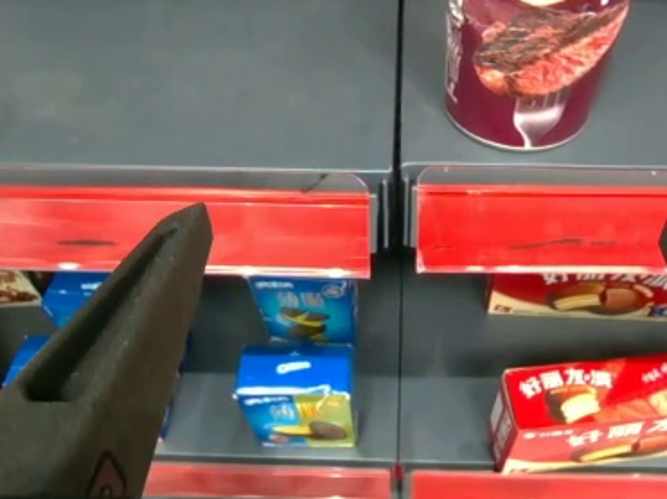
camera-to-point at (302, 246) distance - 0.262 metres
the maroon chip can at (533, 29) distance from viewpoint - 0.204 metres
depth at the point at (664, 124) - 0.251 metres
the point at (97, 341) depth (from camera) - 0.091 metres
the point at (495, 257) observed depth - 0.250 metres
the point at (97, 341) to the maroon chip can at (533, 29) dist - 0.181 metres
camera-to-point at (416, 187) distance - 0.245 metres
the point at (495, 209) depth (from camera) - 0.242 metres
